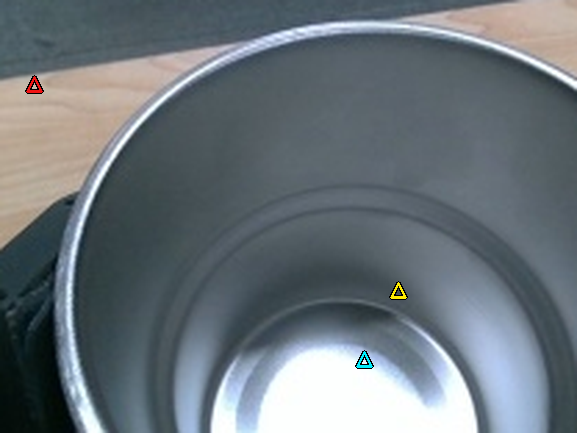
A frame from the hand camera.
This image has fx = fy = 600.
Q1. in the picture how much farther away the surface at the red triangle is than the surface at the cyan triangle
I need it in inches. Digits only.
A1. 7.8

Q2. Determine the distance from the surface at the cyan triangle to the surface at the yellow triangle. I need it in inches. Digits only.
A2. 0.6

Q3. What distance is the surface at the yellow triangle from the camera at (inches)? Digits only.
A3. 4.9

